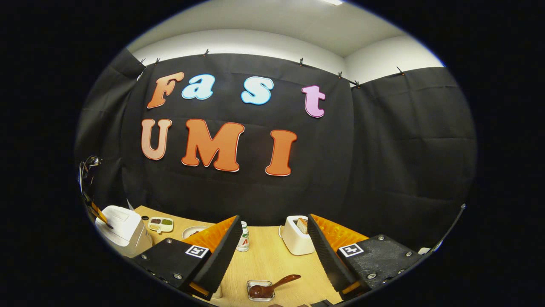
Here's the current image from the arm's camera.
Distance of the point at x=380, y=205 from the lens? A rough figure will do. Answer: 0.59 meters.
Estimate depth: the point at x=362, y=167. A rough figure will do. Answer: 0.80 meters or so.
How far is the point at x=284, y=215 from me, looking through this camera? A rough figure will do. Answer: 0.87 meters from the camera.
From the camera, how far is the point at x=252, y=257? A rough figure will do. Answer: That's 0.45 meters.
What's the difference between how far the point at x=258, y=195 is and how far the point at x=183, y=233 is from the camera? A rough figure will do. Answer: Depth difference is 0.35 meters.
What's the camera depth reading for the point at x=277, y=243? A rough figure will do. Answer: 0.58 meters or so.
How much is the distance from the point at x=252, y=257 to the point at x=183, y=233? A rough figure will do. Answer: approx 0.38 meters
